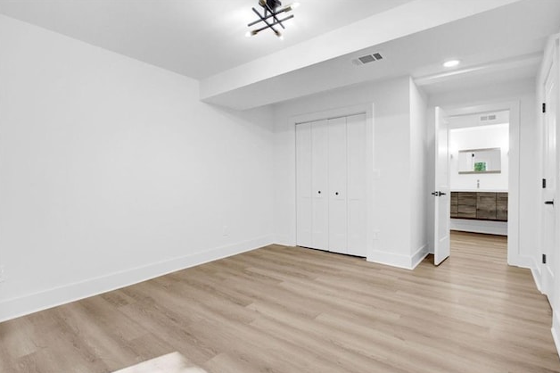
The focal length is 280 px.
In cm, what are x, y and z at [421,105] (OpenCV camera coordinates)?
(206, -117, 412)

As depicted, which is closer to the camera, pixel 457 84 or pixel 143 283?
pixel 143 283

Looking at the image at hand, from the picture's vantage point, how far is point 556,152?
6.90 ft

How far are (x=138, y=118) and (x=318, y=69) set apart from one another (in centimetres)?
216

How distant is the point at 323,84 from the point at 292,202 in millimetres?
2202

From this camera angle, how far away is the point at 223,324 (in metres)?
2.29

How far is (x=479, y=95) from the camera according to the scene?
4.02 metres

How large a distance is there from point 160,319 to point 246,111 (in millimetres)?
3371

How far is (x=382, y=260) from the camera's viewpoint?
3.86m

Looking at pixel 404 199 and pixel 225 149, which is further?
pixel 225 149

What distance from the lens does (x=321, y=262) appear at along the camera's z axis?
3.99 meters

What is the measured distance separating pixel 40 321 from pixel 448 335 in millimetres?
3263

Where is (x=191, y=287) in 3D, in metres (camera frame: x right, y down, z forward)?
(-0.97, 1.11, 3.10)

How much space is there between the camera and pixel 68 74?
9.22 ft

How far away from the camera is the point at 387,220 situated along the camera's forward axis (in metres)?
3.85

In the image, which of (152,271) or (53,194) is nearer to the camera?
(53,194)

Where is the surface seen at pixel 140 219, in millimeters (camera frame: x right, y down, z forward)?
(-1669, 399, 3377)

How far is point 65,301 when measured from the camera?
8.98 feet

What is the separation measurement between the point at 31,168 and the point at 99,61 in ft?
4.26

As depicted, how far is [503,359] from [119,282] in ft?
11.4

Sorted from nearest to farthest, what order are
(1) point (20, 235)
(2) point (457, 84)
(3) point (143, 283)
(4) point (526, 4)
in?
(4) point (526, 4)
(1) point (20, 235)
(3) point (143, 283)
(2) point (457, 84)

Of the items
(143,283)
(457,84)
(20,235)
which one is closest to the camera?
(20,235)

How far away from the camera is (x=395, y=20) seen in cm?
235
